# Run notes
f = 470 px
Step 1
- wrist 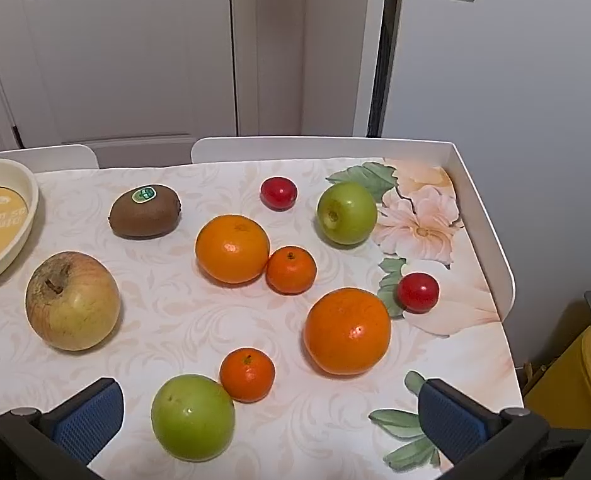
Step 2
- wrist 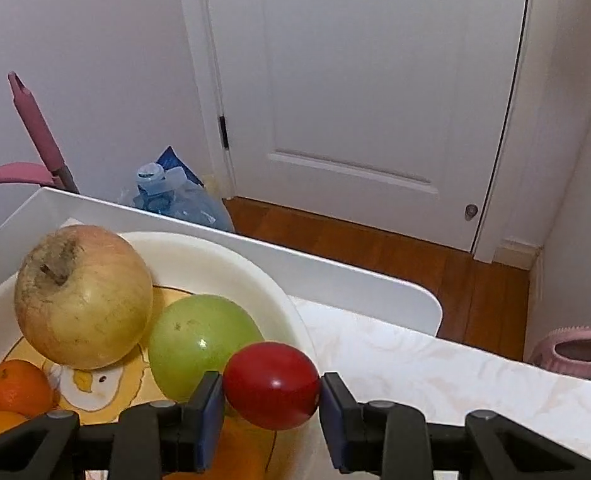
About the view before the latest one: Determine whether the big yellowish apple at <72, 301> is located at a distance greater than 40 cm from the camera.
Nope
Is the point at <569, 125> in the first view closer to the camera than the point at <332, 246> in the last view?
Yep
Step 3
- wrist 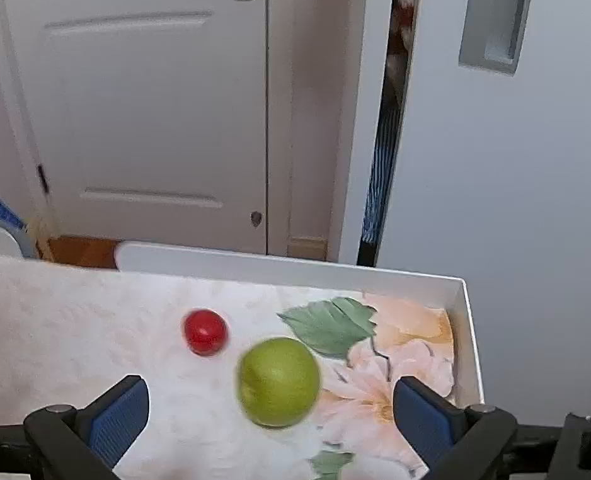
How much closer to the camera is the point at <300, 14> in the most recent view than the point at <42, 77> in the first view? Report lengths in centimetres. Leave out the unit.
22.7
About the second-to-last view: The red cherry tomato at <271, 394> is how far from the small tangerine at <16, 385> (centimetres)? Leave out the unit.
13.3
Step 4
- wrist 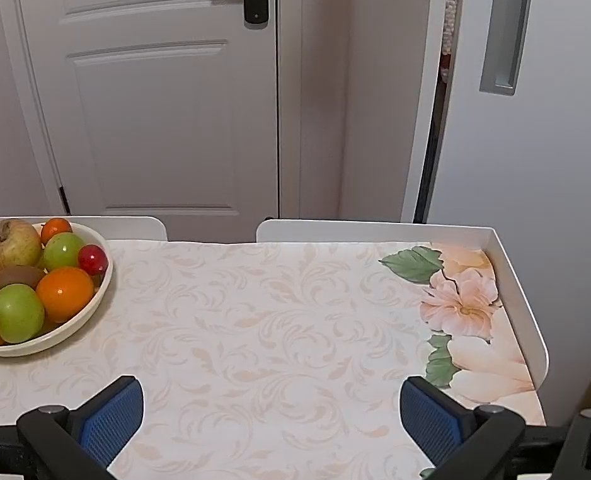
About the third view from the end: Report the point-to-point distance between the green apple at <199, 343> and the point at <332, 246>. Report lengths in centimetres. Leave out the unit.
110.8
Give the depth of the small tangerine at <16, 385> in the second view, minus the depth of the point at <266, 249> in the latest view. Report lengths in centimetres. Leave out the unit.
-31.1
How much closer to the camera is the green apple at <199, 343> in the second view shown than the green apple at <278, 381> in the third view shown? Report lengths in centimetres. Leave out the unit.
6.3
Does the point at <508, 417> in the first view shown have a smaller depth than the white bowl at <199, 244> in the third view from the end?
Yep
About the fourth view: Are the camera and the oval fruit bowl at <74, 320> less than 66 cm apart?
Yep
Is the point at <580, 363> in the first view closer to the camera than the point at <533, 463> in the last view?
Nope
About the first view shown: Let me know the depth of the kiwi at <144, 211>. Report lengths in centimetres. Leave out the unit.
36.7
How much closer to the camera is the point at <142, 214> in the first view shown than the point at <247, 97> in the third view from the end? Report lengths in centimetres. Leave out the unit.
80.1
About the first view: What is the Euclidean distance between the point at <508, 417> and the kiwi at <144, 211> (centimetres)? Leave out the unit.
33.2
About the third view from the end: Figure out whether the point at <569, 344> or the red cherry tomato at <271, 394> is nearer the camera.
red cherry tomato at <271, 394>
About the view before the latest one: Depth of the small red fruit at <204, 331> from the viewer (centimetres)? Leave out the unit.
28.8
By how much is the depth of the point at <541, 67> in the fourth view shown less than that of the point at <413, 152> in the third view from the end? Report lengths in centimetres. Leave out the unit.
67.4
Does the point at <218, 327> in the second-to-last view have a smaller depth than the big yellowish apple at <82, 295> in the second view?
Nope
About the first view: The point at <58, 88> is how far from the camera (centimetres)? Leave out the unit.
120.3
